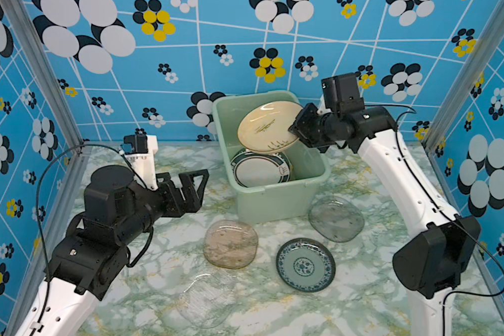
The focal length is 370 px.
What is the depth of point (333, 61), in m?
1.042
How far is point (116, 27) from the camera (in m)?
0.952
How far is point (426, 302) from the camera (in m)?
0.581
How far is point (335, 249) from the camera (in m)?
0.986
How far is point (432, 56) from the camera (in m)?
1.025
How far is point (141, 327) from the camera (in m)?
0.860
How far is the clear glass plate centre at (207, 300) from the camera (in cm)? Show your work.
Edges: (188, 319), (226, 281)
Real size ≈ 12.4 cm
Size in the image = √((226 − 188)² + (319 − 281)²) = 54 px
Distance = focal length × real size / size in the image = 370 × 12.4 / 54 = 85.0 cm
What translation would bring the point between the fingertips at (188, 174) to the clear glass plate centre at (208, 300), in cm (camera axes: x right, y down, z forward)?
2.4, 30.4, 20.3
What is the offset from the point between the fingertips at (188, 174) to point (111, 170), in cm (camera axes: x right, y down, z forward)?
-8.7, -0.5, -17.7
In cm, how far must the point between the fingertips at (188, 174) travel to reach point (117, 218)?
20.5
